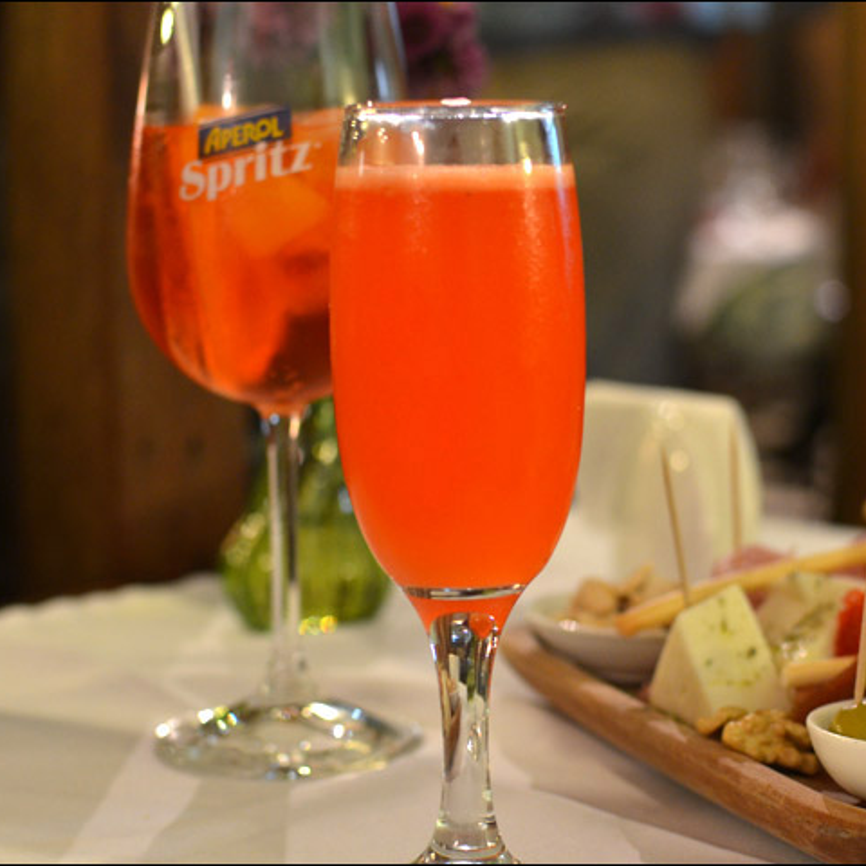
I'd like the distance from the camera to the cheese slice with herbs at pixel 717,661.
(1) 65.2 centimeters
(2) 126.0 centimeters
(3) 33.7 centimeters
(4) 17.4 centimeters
(1)
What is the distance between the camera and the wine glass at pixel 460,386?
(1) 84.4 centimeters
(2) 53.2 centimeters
(2)
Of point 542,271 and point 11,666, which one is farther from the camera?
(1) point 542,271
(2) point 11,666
(2)
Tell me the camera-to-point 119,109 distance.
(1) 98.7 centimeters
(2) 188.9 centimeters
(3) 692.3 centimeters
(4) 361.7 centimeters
(1)
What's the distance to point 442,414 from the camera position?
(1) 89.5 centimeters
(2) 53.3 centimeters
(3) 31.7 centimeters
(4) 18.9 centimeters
(2)
